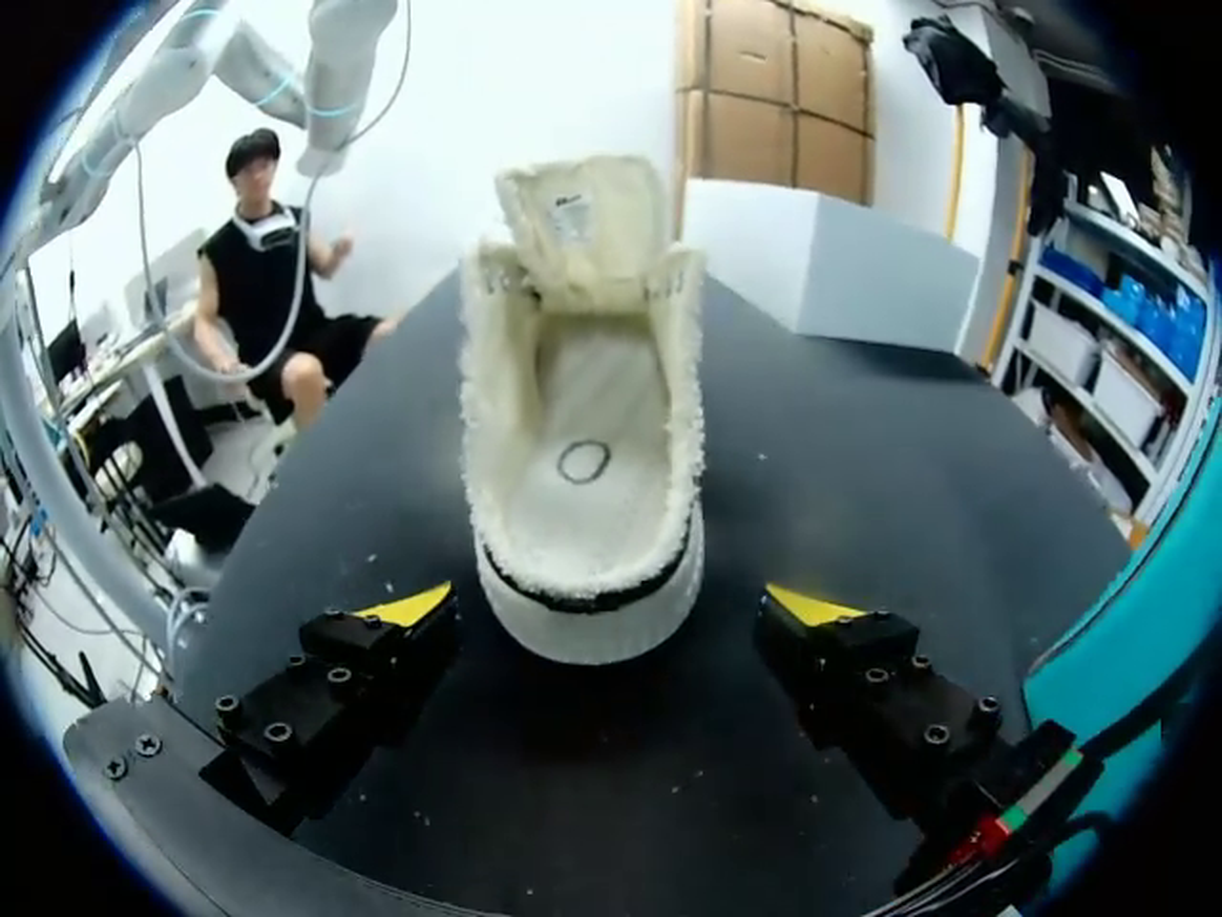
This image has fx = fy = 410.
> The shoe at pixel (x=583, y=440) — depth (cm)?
~19 cm
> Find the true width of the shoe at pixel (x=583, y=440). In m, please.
~0.08 m
